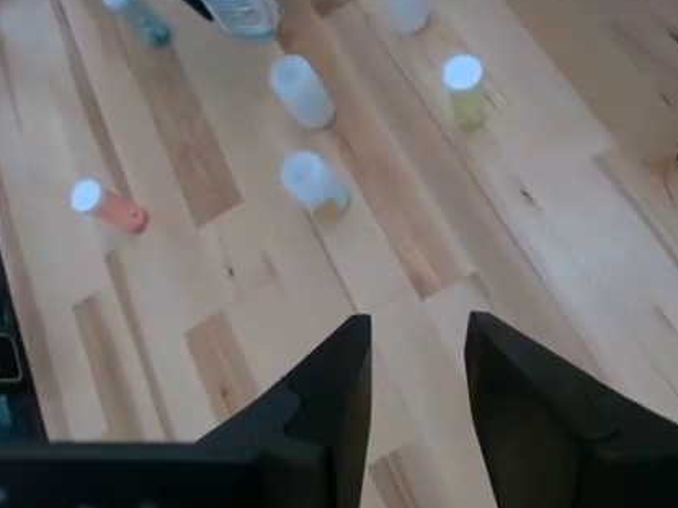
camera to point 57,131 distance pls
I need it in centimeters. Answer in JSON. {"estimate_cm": 52.6}
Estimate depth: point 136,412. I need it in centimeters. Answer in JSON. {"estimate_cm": 42.4}
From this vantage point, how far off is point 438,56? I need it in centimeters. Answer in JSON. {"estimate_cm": 42.0}
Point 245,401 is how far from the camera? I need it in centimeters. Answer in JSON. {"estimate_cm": 39.9}
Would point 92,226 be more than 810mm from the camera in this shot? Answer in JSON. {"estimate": false}
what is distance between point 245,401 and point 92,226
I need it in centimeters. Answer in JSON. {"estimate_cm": 21.9}
